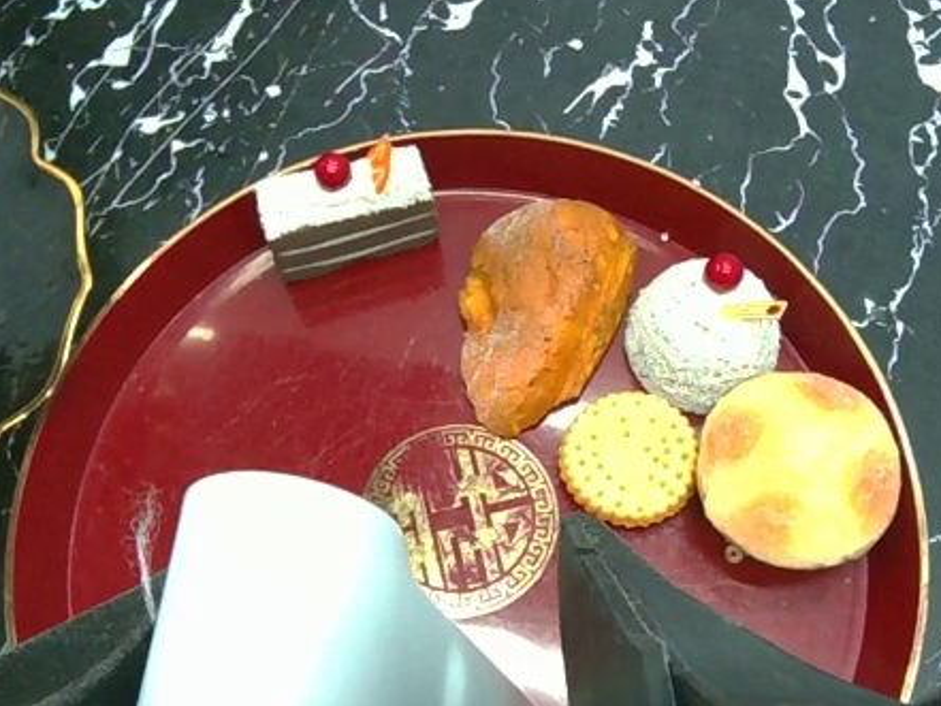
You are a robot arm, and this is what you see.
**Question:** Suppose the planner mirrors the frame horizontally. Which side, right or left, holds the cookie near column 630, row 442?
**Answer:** left

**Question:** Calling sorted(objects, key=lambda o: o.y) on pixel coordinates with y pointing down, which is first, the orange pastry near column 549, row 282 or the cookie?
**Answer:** the orange pastry

